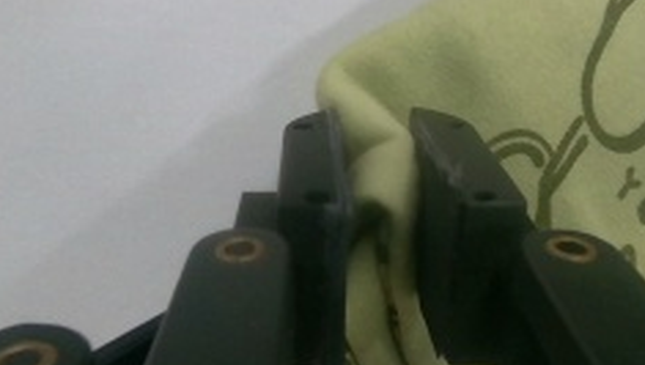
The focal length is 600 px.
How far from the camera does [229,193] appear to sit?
116mm

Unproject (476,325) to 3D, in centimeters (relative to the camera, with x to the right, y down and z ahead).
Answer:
(2.1, 1.9, 7.8)

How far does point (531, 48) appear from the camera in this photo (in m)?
0.093

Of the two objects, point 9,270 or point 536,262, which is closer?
point 536,262

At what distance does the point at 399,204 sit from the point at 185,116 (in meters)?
0.054

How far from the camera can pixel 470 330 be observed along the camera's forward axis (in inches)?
3.09

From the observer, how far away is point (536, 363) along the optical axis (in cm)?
6.9

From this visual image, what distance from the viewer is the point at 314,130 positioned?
0.094 meters

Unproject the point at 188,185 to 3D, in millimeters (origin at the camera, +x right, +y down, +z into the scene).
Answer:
(-26, 1, 114)

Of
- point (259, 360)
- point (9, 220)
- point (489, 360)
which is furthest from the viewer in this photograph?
point (9, 220)

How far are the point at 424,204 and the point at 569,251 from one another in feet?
0.070

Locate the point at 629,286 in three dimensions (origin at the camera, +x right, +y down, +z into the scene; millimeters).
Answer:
(35, 12, 66)

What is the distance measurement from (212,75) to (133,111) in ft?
0.062

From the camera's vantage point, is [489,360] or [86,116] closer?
[489,360]

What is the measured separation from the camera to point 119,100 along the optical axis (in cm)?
11.9

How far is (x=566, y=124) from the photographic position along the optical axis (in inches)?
3.60

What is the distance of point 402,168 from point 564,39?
3.4 cm

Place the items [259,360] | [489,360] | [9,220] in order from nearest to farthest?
[259,360] → [489,360] → [9,220]

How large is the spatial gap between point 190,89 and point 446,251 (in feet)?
0.229

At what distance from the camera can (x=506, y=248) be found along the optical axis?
75 millimetres

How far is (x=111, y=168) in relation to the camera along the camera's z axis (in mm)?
112

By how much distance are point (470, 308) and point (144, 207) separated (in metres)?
0.063

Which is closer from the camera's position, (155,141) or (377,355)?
(377,355)
